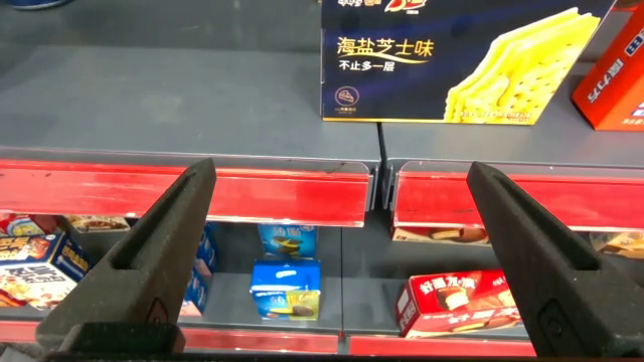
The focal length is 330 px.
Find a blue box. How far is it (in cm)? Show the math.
Position in the image: (442, 60)
Edge pixels: (321, 62), (575, 62)
Size in the image = 575 - 321 = 254 px
Actual size ~ 15.9 cm
Distance = focal length * actual size / size in the image = 330 * 15.9 / 254 = 20.7 cm
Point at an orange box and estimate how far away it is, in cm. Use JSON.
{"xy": [614, 69], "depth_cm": 22.8}
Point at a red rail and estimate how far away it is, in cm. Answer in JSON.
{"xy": [282, 186], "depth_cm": 22.5}
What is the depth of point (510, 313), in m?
0.468
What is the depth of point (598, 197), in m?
0.220
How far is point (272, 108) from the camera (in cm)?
26.0
